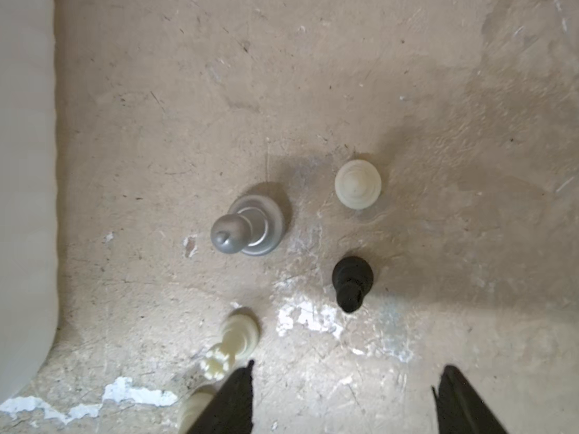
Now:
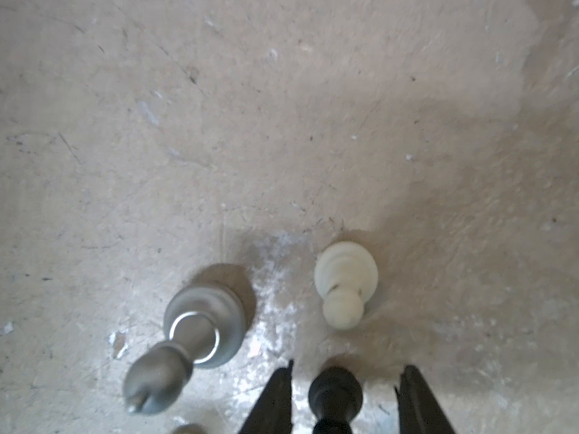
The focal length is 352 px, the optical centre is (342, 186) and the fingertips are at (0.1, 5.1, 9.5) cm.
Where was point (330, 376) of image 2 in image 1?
[349, 259]
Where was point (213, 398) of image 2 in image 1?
[259, 286]
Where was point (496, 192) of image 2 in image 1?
[467, 121]
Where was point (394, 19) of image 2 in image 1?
[387, 0]
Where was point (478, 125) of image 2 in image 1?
[451, 72]
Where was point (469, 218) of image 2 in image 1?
[448, 140]
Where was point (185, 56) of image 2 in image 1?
[241, 33]
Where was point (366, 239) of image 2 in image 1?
[372, 159]
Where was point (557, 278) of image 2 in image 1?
[517, 184]
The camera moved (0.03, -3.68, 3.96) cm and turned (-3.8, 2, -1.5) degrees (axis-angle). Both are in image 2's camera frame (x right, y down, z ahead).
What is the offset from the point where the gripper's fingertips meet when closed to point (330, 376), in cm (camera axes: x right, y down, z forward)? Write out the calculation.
In image 1: (349, 259)
Lens distortion: small
Without the rotation = (349, 259) rotated by (3.8, -2, 1.5) degrees = (335, 235)
Parallax in y = 235 - 376 = -141 px
Pixels from centre = 235 - 186 = 49 px
Depth = (focal length × move down - pixels from centre × move ahead) / parallax = (352 × (-3.68) - 49 × 3.96) / (-141) = (-1295.36 - 194.04) / (-141) = -1489.4 / (-141) = 10.6 cm
Right of the camera ≈ -0.4 cm
Down from the camera ≈ 5.3 cm
From the fingertips = (right, down, depth) - fingertips = (-0.4, 5.3, 10.6) - (0.1, 5.1, 9.5) = (-0.5, 0.2, 1.1) cm
Is that point where the fingertips would close? maybe
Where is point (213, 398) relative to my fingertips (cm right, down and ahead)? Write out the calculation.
In image 1: (259, 286)
Lens distortion: small
Without the rotation = (259, 286) rotated by (3.8, -2, 1.5) degrees = (245, 260)
Parallax in y = 260 - 398 = -138 px
Pixels from centre = 260 - 186 = 74 px
Depth = (focal length × move down - pixels from centre × move ahead) / parallax = (352 × (-3.68) - 74 × 3.96) / (-138) = (-1295.36 - 293.04) / (-138) = -1588.4 / (-138) = 11.5 cm
Right of the camera ≈ -4.2 cm
Down from the camera ≈ 6.5 cm
From the fingertips = (right, down, depth) - fingertips = (-4.2, 6.5, 11.5) - (0.1, 5.1, 9.5) = (-4.3, 1.4, 2.0) cm
Is that point where the fingertips would close? no
